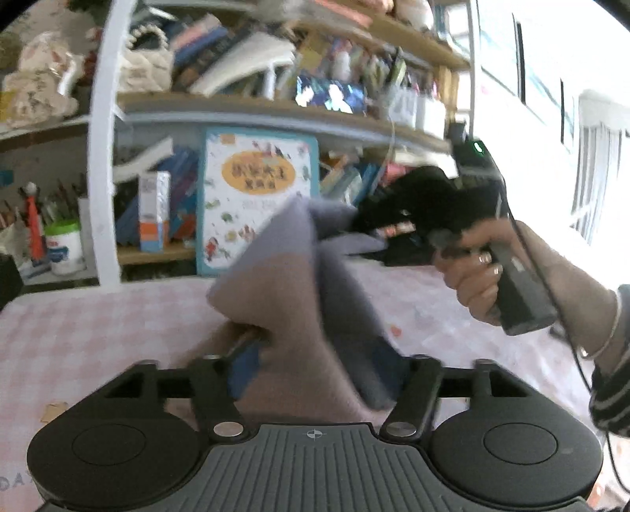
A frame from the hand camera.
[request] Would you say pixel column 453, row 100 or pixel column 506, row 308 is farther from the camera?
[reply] pixel column 453, row 100
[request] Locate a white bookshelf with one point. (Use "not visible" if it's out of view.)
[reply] column 102, row 177
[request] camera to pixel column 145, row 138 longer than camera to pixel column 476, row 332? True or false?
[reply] true
